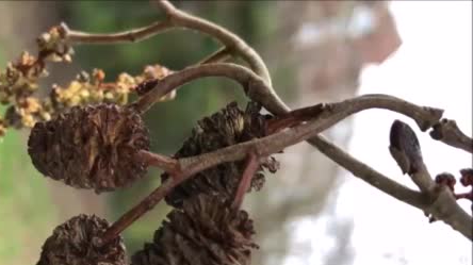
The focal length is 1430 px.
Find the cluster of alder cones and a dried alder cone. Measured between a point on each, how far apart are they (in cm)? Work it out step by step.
Cluster of alder cones: pixel (179, 238), depth ≈ 16.4 cm
Dried alder cone: pixel (191, 257), depth ≈ 16.3 cm
Gap in the image plane ≈ 0.2 cm
Depth gap = 16.4 − 16.3 = 0.1 cm
Straight-line distance = √(gap in the image plane² + depth gap²) = √(0.2² + 0.1²) = 0.2 cm
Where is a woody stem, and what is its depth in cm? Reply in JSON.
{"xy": [246, 179], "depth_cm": 16.5}
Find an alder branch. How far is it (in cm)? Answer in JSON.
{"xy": [290, 141], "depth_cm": 16.8}
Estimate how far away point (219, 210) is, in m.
0.164
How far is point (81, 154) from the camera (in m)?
0.172
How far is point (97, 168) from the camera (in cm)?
17.2
